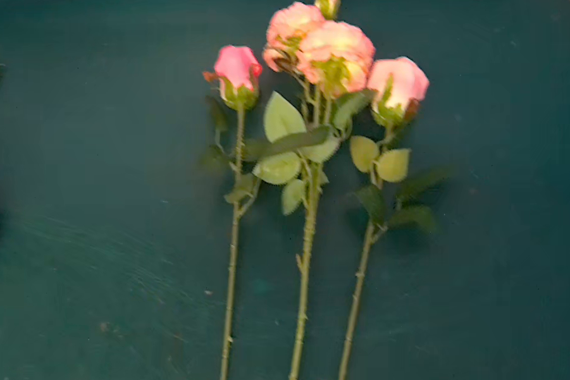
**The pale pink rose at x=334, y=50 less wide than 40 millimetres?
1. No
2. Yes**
1

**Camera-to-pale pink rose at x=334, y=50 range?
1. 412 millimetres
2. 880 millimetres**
1

